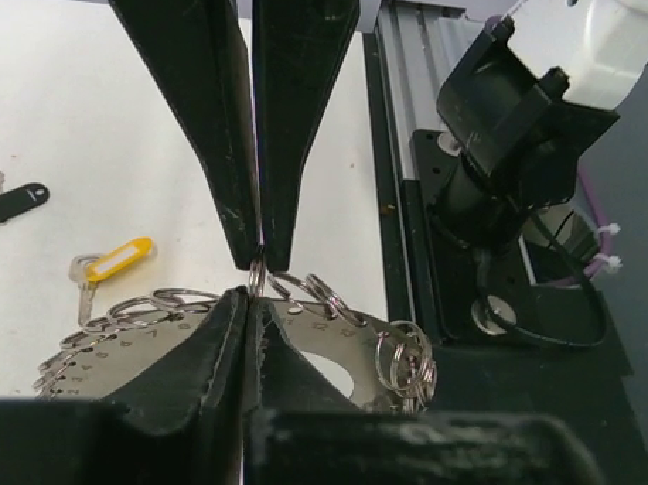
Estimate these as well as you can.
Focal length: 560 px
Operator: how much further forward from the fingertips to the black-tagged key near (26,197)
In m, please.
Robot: 0.192 m
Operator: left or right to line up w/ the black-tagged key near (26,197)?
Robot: left
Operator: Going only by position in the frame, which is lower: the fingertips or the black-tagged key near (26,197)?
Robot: the fingertips
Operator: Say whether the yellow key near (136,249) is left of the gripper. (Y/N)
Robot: Y
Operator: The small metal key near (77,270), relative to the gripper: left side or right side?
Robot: left
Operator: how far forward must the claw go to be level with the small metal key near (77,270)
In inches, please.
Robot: 5.3 in
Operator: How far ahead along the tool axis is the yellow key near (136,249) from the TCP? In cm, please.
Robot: 14.6 cm
